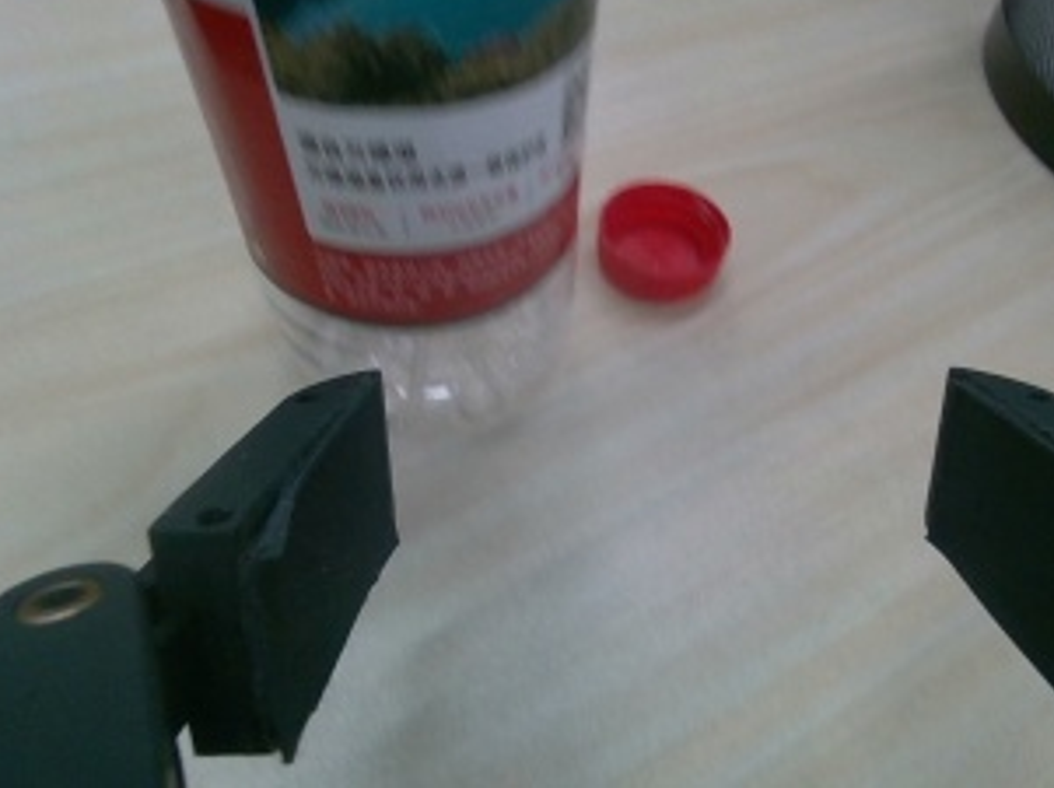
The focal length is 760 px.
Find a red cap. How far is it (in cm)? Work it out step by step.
Position in the image: (663, 229)
Edges: (600, 241), (726, 241)
Size in pixels = 726 - 600 = 126 px
Actual size ≈ 3.2 cm
Depth = focal length * actual size / size in pixels = 760 * 3.2 / 126 = 19.3 cm
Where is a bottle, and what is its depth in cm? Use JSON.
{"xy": [390, 61], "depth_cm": 9.1}
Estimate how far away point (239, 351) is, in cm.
16.7
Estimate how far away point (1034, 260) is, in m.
0.212
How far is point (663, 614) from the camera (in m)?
0.144
